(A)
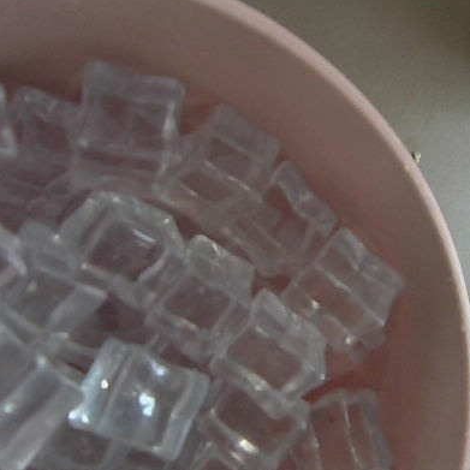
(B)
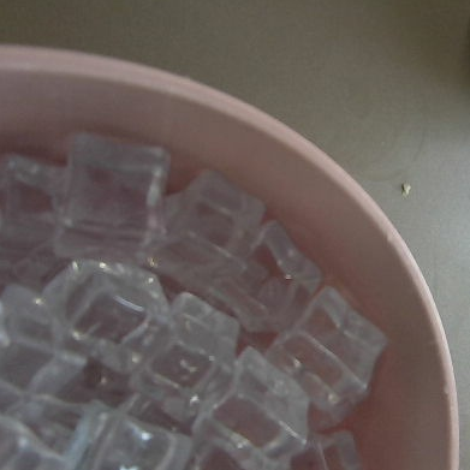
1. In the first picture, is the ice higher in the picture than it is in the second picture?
no
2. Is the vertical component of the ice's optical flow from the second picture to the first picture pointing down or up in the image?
down
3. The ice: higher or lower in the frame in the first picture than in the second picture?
lower
